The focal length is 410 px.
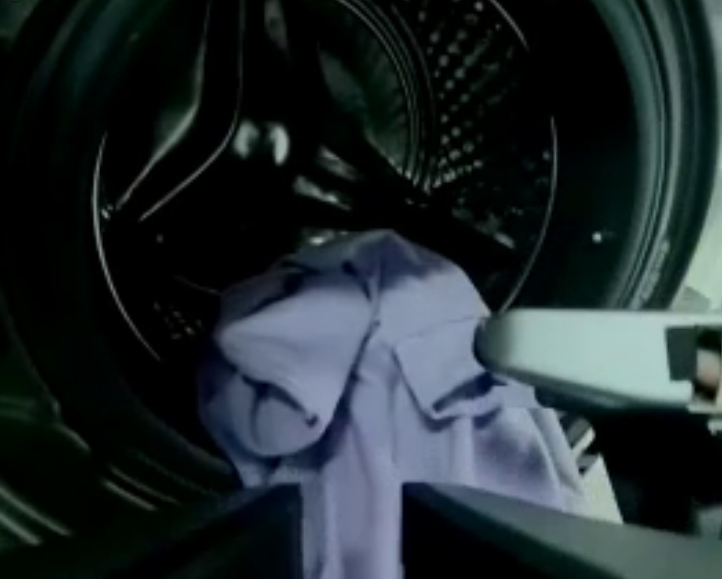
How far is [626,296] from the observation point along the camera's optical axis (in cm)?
28.4

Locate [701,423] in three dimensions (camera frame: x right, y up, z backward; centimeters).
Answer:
(11.3, -4.5, -11.3)

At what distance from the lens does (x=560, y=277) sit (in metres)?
0.324

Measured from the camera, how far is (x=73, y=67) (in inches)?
3.80

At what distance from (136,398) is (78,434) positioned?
30 millimetres

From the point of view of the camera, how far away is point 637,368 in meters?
0.115

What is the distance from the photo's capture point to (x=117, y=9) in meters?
0.093

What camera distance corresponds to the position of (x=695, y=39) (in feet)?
0.621

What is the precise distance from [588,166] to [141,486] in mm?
350

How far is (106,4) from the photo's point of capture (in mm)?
91

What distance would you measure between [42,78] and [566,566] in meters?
0.163

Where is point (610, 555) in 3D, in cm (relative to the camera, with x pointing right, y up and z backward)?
(3.5, -3.7, -4.8)

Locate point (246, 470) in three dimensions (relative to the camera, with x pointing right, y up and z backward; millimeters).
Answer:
(-57, -91, -195)

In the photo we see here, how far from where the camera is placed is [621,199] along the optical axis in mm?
263

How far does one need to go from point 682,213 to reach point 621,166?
0.061m

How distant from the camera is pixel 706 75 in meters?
0.203
